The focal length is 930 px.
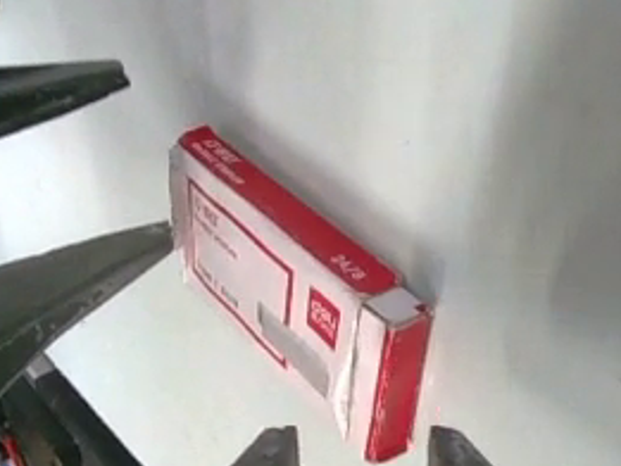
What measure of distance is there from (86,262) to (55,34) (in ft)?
0.310

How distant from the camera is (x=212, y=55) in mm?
206

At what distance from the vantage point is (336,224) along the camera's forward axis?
0.184 metres

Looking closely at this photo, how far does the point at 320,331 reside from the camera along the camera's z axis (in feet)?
0.588

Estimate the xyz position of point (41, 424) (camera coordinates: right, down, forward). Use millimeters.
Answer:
(-121, 87, 419)

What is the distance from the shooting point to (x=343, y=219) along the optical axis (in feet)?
0.596

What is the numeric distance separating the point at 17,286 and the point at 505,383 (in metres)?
0.110

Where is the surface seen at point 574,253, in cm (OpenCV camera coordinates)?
(3.9, 0.3, 13.4)

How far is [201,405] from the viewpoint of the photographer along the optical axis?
0.909 ft

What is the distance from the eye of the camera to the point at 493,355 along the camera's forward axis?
0.156 m

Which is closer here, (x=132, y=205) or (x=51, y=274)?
(x=51, y=274)

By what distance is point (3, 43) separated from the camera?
0.320 metres

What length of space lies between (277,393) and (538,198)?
11.2 centimetres

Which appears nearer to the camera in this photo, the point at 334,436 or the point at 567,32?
the point at 567,32

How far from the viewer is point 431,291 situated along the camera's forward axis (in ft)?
0.539

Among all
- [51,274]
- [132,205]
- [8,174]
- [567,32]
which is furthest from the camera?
[8,174]

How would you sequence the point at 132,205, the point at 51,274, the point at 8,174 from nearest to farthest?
the point at 51,274, the point at 132,205, the point at 8,174

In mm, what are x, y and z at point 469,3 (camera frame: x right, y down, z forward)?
(23, -33, 138)

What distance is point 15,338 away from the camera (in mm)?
187

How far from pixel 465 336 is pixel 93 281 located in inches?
3.45

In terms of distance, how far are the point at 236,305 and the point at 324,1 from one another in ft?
0.233
